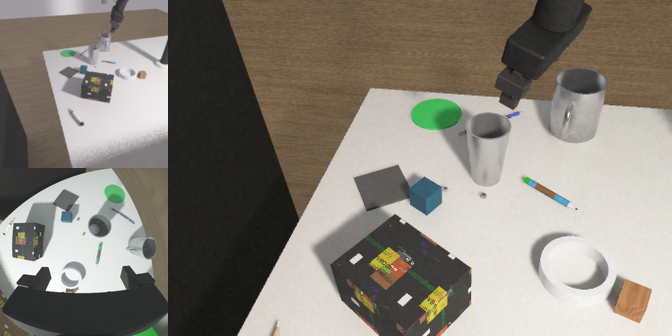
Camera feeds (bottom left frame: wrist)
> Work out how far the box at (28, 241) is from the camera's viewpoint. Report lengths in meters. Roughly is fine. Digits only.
0.25
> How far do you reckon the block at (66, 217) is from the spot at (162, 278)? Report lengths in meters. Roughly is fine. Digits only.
2.48
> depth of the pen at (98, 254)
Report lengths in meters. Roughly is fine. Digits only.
0.34
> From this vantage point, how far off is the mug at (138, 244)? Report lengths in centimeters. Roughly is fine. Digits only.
27
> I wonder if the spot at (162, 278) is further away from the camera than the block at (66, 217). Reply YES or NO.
YES
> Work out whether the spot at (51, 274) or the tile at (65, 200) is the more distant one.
spot at (51, 274)
